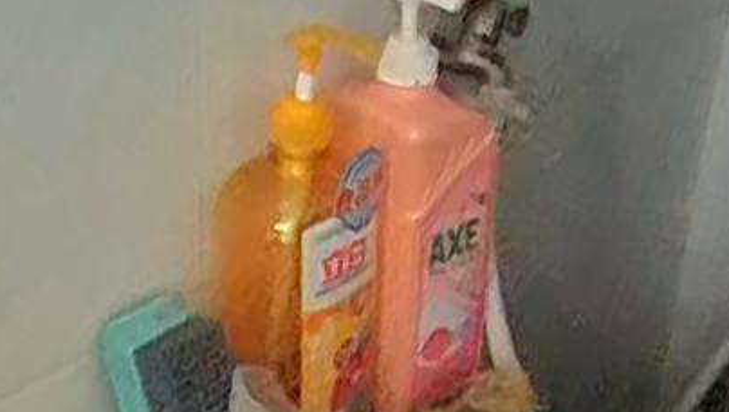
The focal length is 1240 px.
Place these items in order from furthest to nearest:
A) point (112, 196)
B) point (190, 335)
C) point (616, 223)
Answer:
point (616, 223)
point (112, 196)
point (190, 335)

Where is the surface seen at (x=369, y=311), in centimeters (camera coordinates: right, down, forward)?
(0.3, 6.5, 76.1)

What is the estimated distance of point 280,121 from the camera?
71.0 cm

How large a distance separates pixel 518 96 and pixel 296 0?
191 mm

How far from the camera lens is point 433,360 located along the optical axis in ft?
2.606

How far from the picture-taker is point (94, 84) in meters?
0.768

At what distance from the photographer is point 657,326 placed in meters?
1.168

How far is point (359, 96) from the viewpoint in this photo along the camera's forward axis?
712 millimetres

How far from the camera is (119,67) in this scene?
0.755 m

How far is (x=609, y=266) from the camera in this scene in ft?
3.509

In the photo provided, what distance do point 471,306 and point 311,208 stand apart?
0.483ft

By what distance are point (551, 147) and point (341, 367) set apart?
30.2 cm

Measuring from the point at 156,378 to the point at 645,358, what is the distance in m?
0.657

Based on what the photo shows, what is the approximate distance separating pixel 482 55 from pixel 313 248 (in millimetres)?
209

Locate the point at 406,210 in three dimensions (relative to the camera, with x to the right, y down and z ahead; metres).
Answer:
(0.026, 0.003, 0.750)

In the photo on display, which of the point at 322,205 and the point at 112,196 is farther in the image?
the point at 112,196

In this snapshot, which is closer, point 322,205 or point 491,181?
point 322,205

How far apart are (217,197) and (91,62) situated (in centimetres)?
11.9

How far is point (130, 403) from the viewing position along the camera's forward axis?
680 millimetres

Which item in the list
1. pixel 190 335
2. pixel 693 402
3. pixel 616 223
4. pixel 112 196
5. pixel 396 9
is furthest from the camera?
pixel 693 402

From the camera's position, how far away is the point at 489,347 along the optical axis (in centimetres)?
81.5

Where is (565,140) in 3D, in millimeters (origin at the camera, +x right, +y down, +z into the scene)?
(154, -50, 939)

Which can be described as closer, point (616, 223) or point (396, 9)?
point (396, 9)
